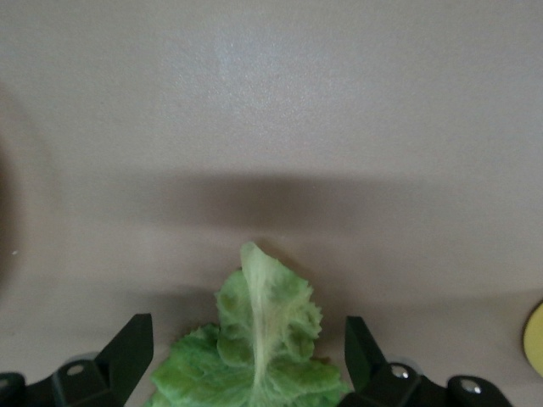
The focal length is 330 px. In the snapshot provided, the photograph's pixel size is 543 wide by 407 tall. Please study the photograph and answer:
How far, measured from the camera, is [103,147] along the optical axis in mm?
182

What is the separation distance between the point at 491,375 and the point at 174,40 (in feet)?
0.900

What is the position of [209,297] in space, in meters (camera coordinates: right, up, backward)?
(-0.039, -0.056, -0.200)

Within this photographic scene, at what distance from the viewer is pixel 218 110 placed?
17.8 centimetres

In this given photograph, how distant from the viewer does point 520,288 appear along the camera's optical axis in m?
0.195

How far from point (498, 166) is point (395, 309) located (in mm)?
101

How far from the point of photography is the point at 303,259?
0.194 metres

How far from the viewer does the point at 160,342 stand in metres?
0.206

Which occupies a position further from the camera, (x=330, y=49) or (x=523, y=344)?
(x=523, y=344)

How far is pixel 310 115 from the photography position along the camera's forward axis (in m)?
0.177

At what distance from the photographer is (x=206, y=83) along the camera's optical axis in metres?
0.175

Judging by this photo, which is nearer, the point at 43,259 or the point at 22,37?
the point at 22,37

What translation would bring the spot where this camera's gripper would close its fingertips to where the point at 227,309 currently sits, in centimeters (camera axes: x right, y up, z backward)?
(-1.5, 0.1, -2.2)

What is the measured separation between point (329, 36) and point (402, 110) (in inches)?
2.17

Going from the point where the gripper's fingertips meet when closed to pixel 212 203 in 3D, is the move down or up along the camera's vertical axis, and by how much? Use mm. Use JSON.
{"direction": "up", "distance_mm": 61}

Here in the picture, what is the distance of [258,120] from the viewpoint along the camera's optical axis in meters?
0.178

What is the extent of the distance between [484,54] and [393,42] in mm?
49

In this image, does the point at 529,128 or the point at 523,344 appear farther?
the point at 523,344

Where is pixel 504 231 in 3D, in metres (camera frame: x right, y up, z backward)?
(0.134, -0.015, -0.188)

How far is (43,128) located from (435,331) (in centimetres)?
25.9

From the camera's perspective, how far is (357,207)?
187 mm

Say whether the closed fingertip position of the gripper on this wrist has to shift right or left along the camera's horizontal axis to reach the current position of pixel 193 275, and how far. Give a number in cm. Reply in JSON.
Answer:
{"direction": "left", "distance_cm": 3.7}

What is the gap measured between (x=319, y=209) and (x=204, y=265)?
0.076m

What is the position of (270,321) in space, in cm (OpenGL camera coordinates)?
(-0.2, -6.5, -18.1)

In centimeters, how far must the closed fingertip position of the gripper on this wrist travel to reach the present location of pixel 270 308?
1.7
